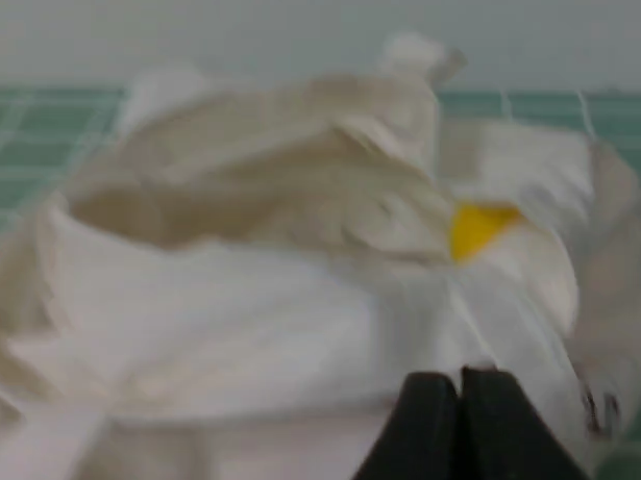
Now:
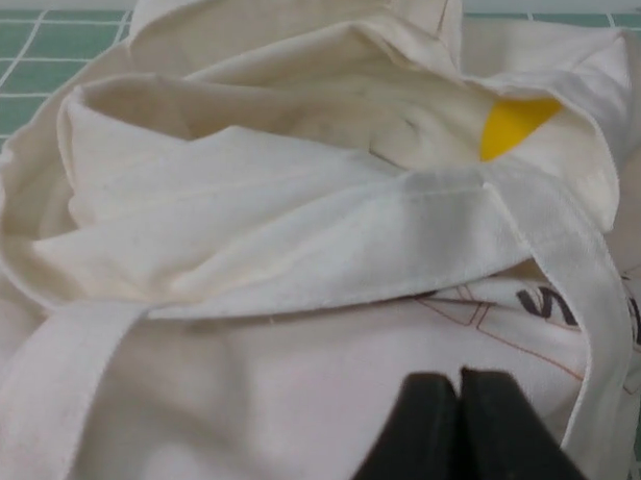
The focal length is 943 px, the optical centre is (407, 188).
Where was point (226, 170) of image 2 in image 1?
[203, 285]
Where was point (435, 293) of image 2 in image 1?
hidden
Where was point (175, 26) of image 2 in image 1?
[155, 129]
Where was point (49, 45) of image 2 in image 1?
[32, 122]
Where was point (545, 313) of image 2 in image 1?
hidden
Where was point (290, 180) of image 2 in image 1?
[264, 297]
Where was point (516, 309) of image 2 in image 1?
hidden
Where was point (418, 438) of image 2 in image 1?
on the gripper
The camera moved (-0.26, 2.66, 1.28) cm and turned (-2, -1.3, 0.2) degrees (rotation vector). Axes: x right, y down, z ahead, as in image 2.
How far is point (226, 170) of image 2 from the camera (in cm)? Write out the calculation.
Match in image 1: (203, 285)
Lens distortion: small
With the camera's turn undone = (203, 285) rotated by (2, 1.3, -0.2) degrees = (226, 252)
Parallax in y = 252 - 170 = 82 px
Pixels from centre = 252 - 188 = 64 px
Depth = (focal length · move down - pixels from centre · move ahead) / parallax = (943 · 2.66 - 64 · 1.28) / 82 = (2508.38 - 81.92) / 82 = 2426.46 / 82 = 29.6 cm
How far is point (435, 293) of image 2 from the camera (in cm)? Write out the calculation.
Match in image 1: hidden, so can't triangulate
Depth by eye ≈ 27.6 cm
